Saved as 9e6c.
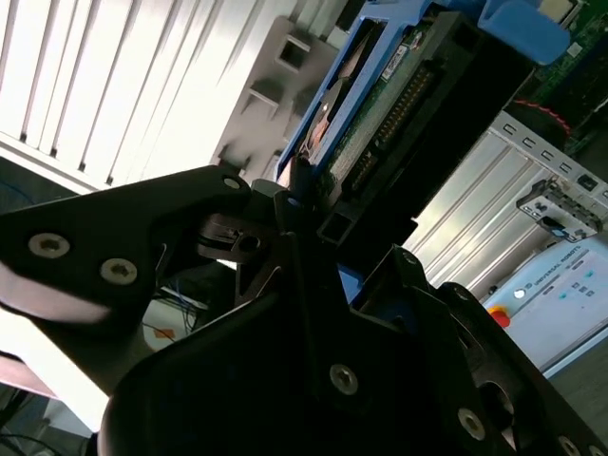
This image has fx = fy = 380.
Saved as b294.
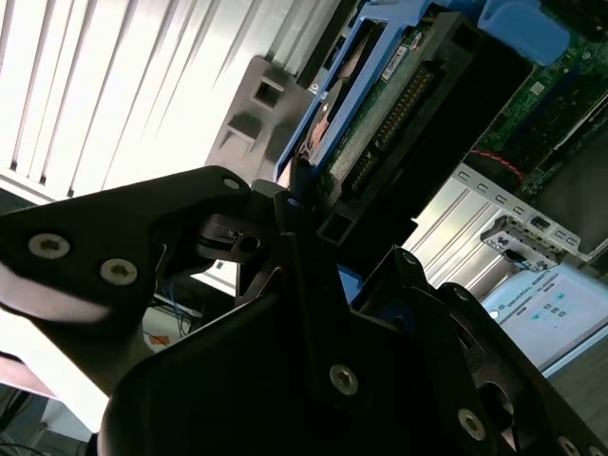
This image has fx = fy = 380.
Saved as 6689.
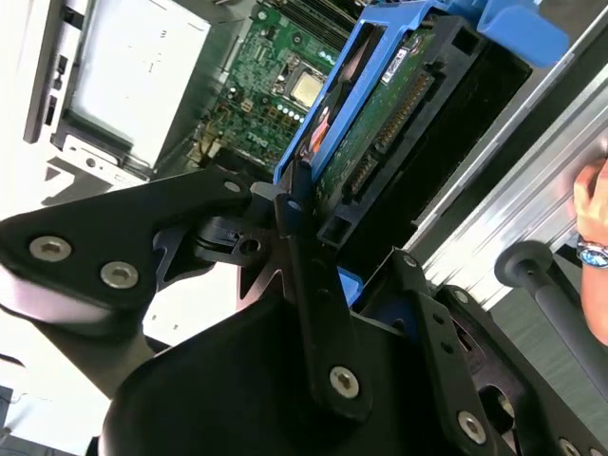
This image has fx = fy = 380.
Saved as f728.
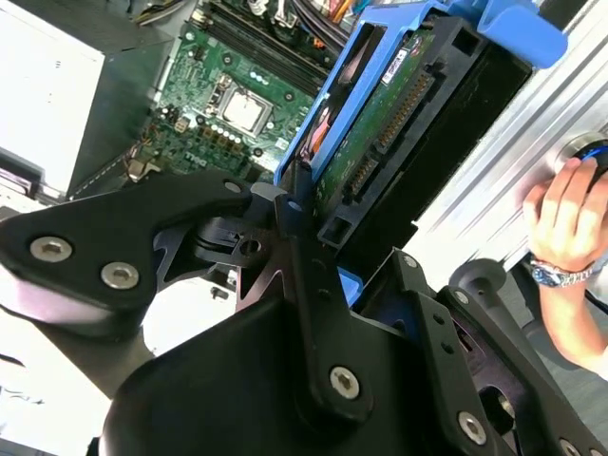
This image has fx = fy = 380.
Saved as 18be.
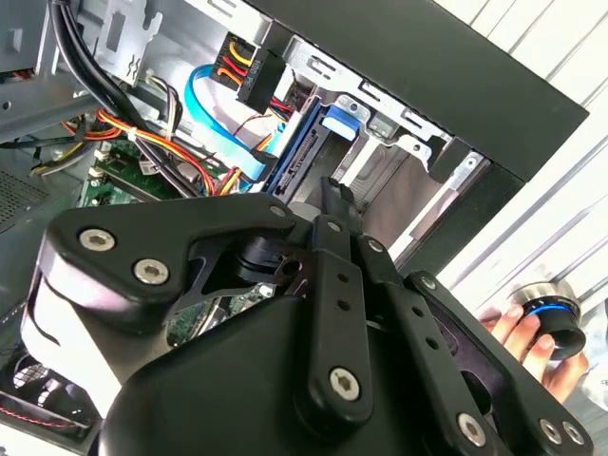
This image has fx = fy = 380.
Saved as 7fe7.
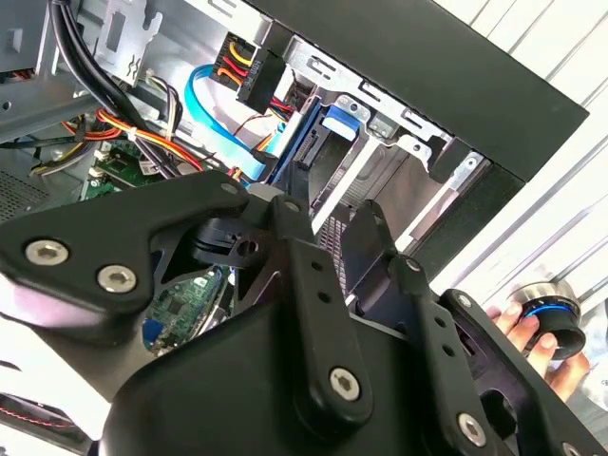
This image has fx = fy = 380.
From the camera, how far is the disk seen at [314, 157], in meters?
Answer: 0.192 meters
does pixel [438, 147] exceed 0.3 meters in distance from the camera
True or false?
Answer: False
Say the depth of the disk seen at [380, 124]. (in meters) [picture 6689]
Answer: 0.116 meters
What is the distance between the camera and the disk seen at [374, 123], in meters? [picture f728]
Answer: 0.121 meters
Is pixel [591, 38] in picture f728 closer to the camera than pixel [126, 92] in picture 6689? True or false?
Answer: False
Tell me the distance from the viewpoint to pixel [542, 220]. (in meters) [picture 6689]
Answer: 0.523 meters
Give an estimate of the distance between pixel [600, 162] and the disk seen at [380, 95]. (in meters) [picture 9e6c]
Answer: 0.449 meters
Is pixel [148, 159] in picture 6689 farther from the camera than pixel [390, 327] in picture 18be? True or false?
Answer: True
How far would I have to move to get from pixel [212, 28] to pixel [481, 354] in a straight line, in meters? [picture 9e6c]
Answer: 0.444 meters
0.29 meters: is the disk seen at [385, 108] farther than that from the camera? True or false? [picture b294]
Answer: False
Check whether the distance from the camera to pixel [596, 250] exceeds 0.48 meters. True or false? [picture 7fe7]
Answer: False
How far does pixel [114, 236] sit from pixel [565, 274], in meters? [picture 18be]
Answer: 0.435 meters
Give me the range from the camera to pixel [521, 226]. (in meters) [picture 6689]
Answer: 0.528 meters
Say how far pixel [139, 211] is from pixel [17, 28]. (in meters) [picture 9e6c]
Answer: 0.509 meters
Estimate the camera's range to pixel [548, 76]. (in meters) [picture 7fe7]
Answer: 0.302 meters
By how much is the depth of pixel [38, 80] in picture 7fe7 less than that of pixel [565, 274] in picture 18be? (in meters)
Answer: 0.153 meters
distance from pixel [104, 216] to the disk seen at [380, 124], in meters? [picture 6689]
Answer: 0.081 meters
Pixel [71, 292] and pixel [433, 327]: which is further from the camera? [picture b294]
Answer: Pixel [433, 327]
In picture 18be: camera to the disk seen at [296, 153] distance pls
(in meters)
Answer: 0.194 meters
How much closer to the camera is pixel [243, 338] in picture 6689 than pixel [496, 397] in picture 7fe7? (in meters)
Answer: 0.028 meters
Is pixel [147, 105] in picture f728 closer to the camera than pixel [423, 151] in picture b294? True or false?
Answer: False
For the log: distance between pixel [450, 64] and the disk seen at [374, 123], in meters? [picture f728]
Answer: 0.028 meters
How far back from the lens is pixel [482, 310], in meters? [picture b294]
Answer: 0.120 meters
